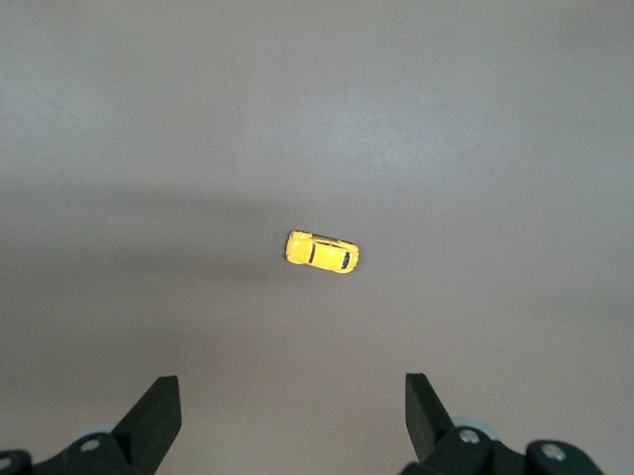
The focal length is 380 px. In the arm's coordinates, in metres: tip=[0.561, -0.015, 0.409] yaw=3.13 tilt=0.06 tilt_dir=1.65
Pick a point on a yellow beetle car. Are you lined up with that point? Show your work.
Yellow beetle car: pixel (307, 247)
Spot straight below the gripper: (307, 229)
Error right in the image ≈ -0.001 m
Error up in the image ≈ -0.024 m
Image right, in the arm's axes = (cos(yaw), sin(yaw)) = (cos(3.13), sin(3.13)) = (-1.000, 0.012)
Image up, in the arm's axes = (-sin(yaw), cos(yaw)) = (-0.012, -1.000)
Move = error right * image right + error up * image up = -0.001 * (-1.000, 0.012) + (-0.024) * (-0.012, -1.000) = (0.001, 0.024) m
New position = tip + move = (0.561, -0.015) + (0.001, 0.024) = (0.562, 0.009) m
Length of the move = sqrt(0.001^2 + 0.024^2) = 0.024 m
Lined up (within 0.02 m)? 0.024 >= 0.02, so no
